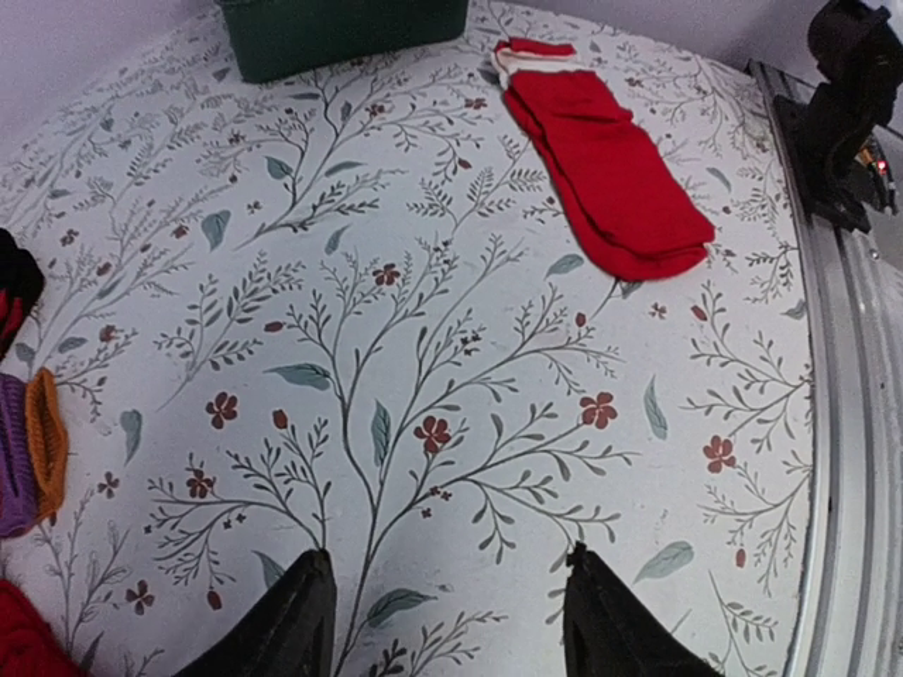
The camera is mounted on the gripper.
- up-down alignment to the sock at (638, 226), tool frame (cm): 3.2 up
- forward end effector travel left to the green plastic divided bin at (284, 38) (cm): 33.6
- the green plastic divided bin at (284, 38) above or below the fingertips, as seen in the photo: above
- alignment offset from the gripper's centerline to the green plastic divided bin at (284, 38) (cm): 13.5 to the left and 16.3 up
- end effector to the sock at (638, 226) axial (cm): 19.2
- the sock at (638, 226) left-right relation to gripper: right
